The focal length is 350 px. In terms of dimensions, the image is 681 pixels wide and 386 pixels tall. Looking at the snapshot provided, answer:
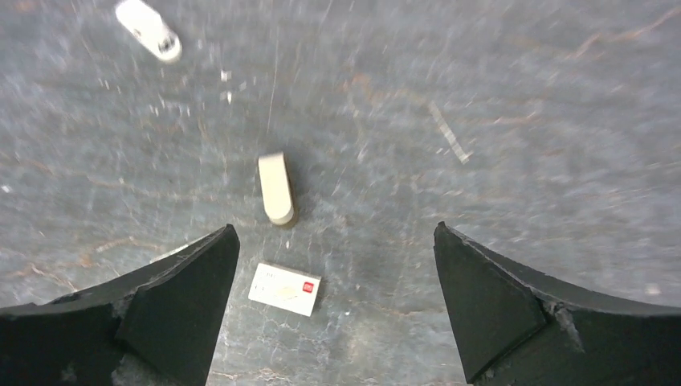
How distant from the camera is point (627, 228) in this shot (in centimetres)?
32.3

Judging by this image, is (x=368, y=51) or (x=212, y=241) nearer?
(x=212, y=241)

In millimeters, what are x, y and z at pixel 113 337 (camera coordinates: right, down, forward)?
(-44, 28, 68)

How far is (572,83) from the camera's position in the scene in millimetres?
356

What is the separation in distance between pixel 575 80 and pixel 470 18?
0.13 meters

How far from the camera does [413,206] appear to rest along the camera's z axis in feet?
1.06

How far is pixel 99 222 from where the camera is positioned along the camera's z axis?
31.5 cm

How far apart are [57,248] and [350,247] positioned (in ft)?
0.86

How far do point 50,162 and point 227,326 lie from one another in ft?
0.76

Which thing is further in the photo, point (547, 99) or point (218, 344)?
point (547, 99)

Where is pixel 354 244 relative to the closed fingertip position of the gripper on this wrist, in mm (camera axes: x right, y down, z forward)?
(16, 28, 166)

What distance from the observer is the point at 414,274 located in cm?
31.0

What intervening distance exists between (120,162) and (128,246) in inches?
3.22

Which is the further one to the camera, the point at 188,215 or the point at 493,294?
the point at 188,215

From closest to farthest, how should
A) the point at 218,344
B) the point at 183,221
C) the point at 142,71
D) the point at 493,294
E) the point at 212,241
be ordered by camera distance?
the point at 493,294 < the point at 212,241 < the point at 218,344 < the point at 183,221 < the point at 142,71

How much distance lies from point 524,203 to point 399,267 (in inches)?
5.32

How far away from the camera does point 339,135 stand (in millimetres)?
338

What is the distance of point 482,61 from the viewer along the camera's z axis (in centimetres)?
36.0

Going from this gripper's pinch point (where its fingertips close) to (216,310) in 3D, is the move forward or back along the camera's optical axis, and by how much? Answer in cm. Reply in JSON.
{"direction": "back", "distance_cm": 2.6}

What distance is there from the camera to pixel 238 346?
0.964 ft

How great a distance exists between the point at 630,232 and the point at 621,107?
129 millimetres

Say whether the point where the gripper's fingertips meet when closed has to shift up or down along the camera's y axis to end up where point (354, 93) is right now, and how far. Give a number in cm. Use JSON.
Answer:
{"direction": "up", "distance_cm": 11.7}

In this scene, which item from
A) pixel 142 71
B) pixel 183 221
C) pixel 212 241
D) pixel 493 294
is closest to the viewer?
pixel 493 294

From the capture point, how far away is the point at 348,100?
13.65 inches

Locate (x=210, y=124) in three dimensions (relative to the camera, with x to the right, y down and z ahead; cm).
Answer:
(-12.6, -6.8, 33.8)

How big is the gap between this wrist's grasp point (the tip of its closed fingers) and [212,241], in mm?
51

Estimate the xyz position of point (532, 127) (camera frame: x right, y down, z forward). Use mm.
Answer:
(194, -66, 344)
